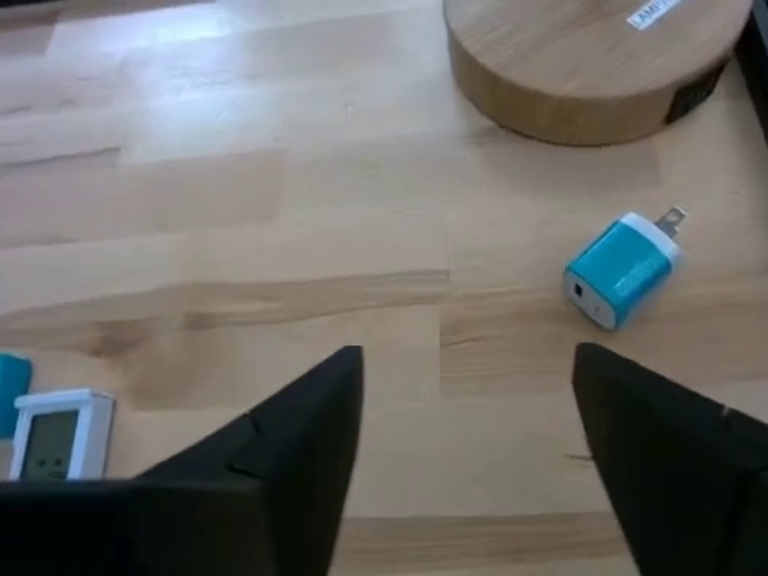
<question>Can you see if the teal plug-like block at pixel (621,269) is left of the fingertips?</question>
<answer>No.</answer>
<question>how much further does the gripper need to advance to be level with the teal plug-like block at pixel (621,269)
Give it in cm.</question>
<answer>8.6</answer>
